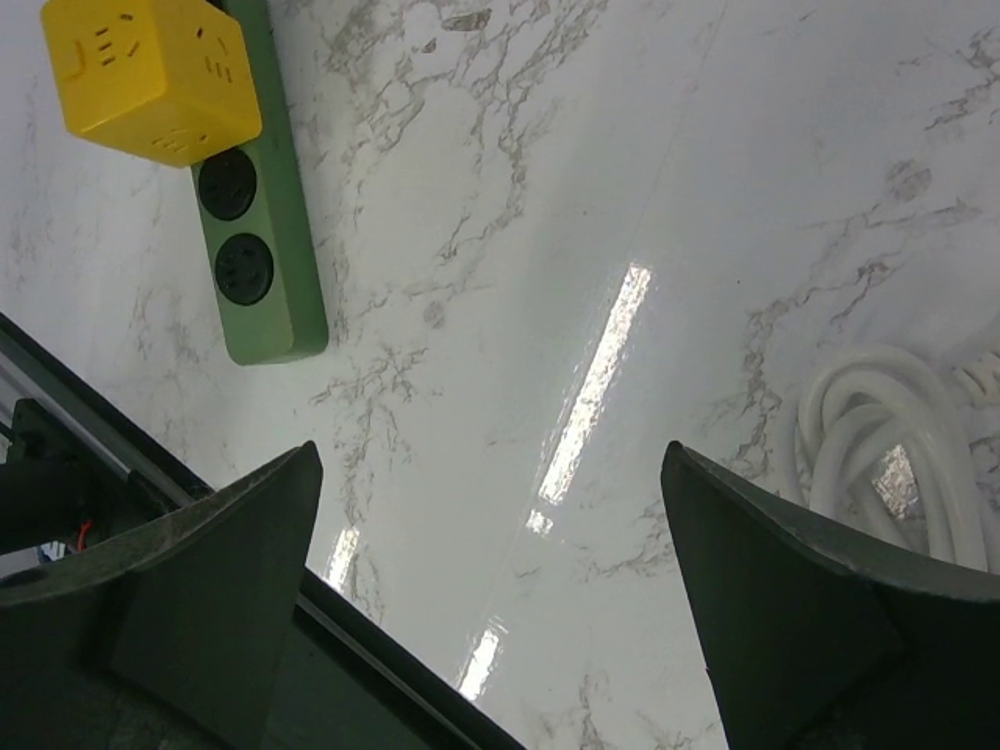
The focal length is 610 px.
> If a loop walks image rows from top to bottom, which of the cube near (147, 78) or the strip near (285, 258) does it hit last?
the strip
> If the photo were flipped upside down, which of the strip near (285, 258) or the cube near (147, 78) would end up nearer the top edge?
the strip
